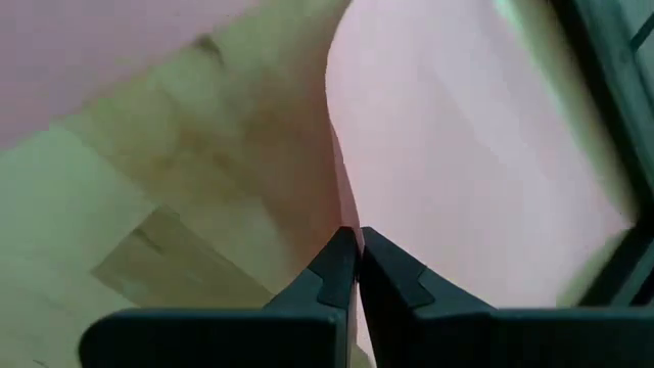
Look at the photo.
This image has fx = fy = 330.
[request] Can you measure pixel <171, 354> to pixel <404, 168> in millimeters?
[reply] 187
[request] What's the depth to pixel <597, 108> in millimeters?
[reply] 271
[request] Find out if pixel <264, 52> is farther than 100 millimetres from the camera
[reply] yep
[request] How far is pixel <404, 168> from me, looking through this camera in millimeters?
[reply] 208
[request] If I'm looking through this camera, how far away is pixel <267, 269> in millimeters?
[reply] 184
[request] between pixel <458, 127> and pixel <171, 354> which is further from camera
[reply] pixel <458, 127>
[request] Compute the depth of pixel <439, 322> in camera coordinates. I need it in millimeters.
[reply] 50
